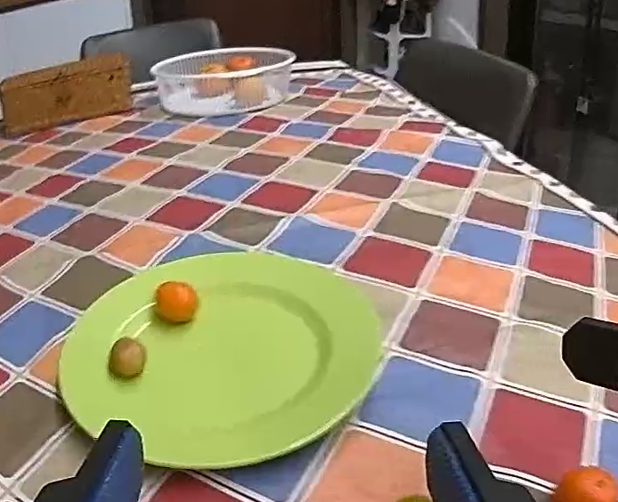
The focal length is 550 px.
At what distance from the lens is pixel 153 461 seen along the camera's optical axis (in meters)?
0.274

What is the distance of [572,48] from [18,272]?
183.2cm

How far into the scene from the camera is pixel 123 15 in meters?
1.796

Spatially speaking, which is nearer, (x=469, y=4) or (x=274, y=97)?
(x=274, y=97)

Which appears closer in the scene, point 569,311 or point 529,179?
point 569,311

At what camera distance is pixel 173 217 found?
1.881 feet

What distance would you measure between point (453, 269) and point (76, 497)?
0.424 metres

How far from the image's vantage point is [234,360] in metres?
0.371

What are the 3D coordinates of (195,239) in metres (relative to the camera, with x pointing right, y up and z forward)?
(-0.110, 0.011, 0.525)

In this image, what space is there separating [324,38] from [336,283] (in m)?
2.365

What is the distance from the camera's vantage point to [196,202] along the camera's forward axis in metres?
0.602

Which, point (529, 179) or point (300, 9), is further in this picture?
point (300, 9)

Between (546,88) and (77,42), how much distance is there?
1726 millimetres

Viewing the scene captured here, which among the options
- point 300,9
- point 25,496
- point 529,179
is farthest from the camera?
point 300,9

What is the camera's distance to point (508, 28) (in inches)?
73.47

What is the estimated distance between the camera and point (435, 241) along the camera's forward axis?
1.690ft

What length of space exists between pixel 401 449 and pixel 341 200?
0.339 metres

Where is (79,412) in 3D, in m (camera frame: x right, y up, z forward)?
(-0.141, -0.098, 0.305)

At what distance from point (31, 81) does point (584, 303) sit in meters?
0.954

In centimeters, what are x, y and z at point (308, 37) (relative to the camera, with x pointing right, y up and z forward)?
(0.5, 103.2, 251.4)

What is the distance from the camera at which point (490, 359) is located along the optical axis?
14.62 inches

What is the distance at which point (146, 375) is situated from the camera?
0.357 m

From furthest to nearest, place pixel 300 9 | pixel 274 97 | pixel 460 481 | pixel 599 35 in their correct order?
pixel 300 9
pixel 599 35
pixel 274 97
pixel 460 481
